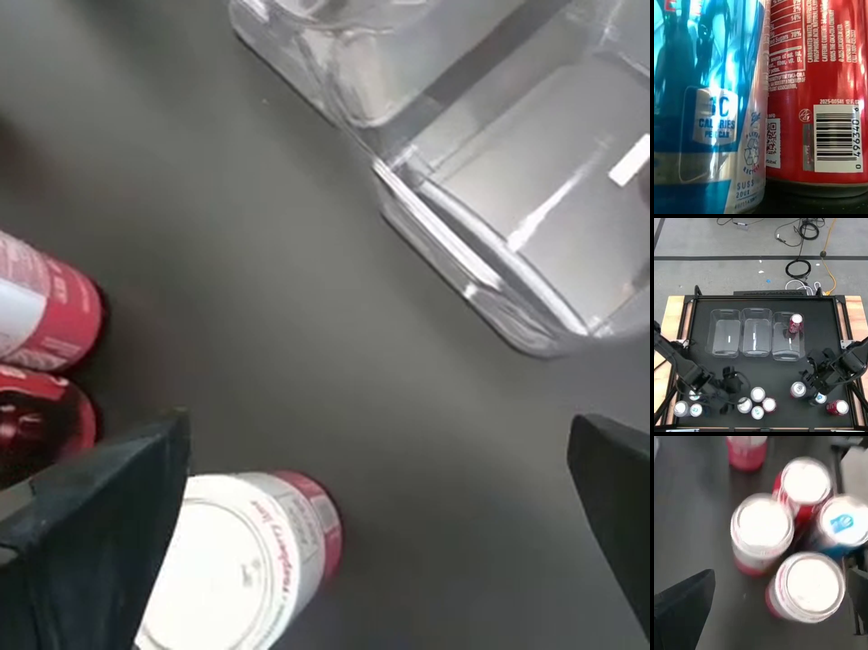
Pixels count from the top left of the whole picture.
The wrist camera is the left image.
The gripper's remaining advance to be level with the pinkish-red can at (248, 560) is 6.4 centimetres.
To face the pinkish-red can at (248, 560) head-on, the hand should translate 3.7 centimetres to the left and 8.9 centimetres down.
